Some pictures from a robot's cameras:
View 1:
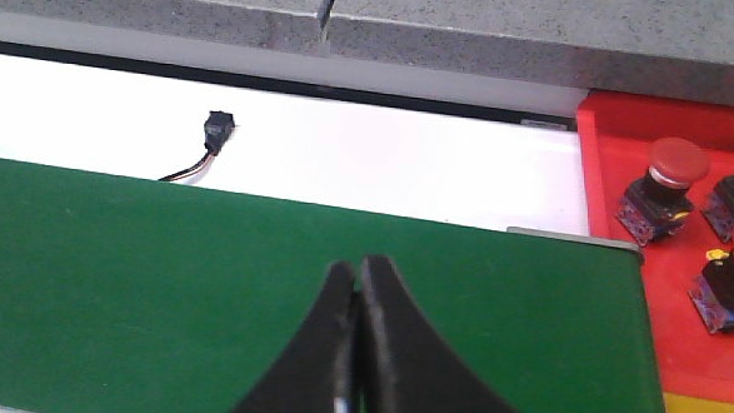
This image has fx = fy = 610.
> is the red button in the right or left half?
Right
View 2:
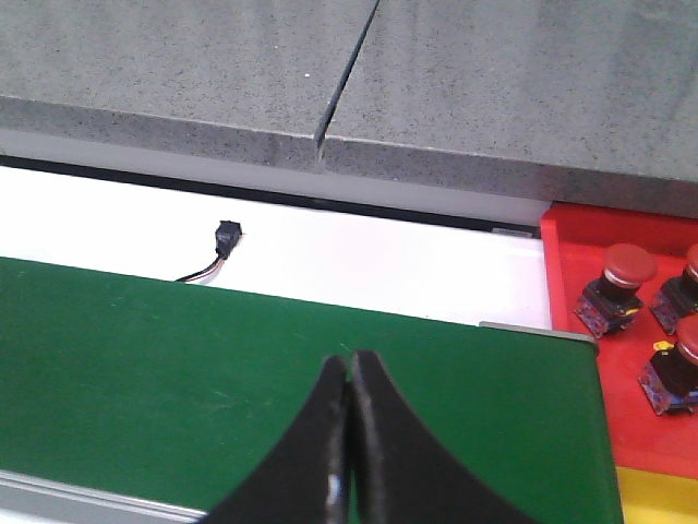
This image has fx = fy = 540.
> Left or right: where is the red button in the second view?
Right
